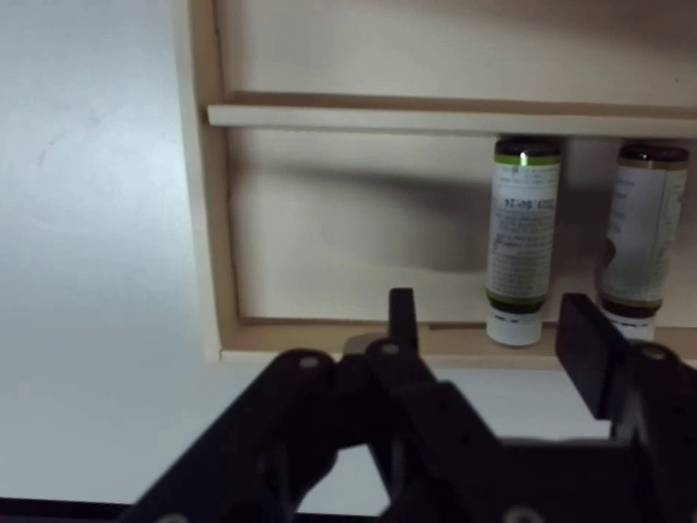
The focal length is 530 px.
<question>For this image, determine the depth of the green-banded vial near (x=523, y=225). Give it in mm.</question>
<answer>approx. 195 millimeters</answer>
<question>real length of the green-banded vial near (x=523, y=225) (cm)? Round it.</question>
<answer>approx. 8 centimeters</answer>
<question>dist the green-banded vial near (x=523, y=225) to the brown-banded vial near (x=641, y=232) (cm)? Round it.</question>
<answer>approx. 4 centimeters</answer>
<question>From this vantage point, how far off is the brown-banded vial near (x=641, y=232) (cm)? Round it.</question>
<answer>approx. 20 centimeters</answer>
